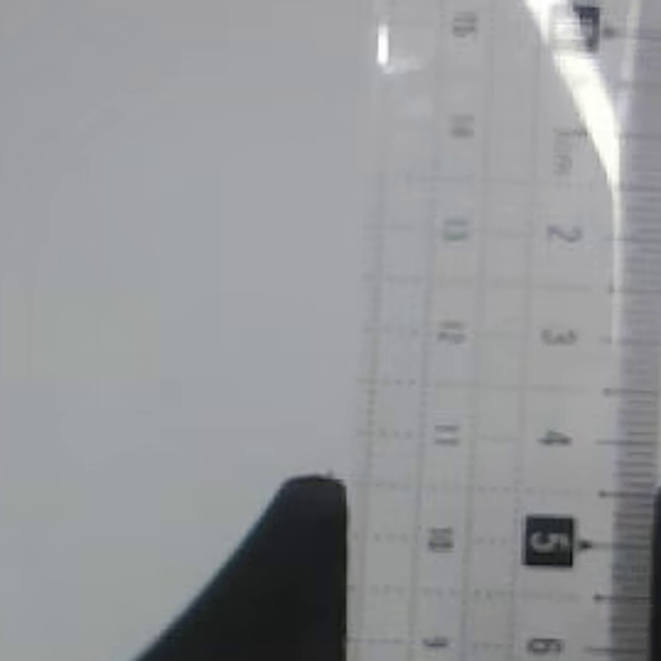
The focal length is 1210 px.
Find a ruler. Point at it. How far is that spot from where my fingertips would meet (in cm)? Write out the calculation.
Where the fingertips would meet: pixel (498, 566), depth ≈ 12.0 cm
Ruler: pixel (519, 222), depth ≈ 11.6 cm
Forward = object depth − fingertip depth = 11.6 − 12.0 = -0.4 cm
Right of the fingertips ≈ 0.2 cm
Down from the fingertips ≈ -3.4 cm
Straight-line distance = √(forward² + right² + down²) = √((-0.4)² + 0.2² + (-3.4)²) = 3.4 cm
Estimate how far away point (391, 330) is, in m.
0.12
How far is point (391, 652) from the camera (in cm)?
11.8
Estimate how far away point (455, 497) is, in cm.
11.7
